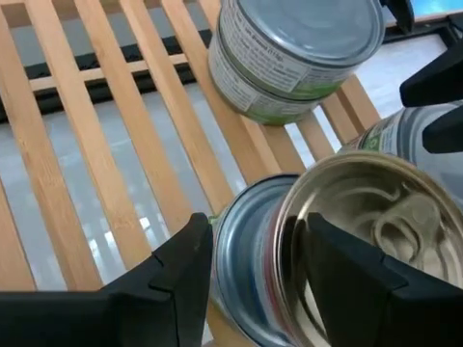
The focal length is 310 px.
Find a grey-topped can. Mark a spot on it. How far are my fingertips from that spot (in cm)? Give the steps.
Where the fingertips would meet: pixel (255, 230), depth ≈ 11.0 cm
Grey-topped can: pixel (299, 42), depth ≈ 14.7 cm
Forward = object depth - fingertip depth = 14.7 - 11.0 = 3.7 cm
Right of the fingertips ≈ 2.4 cm
Down from the fingertips ≈ -8.2 cm
Total distance = √(forward² + right² + down²) = √(3.7² + 2.4² + (-8.2)²) = 9.3 cm
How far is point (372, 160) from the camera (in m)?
0.12
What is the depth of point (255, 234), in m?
0.14
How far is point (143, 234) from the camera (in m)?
0.17
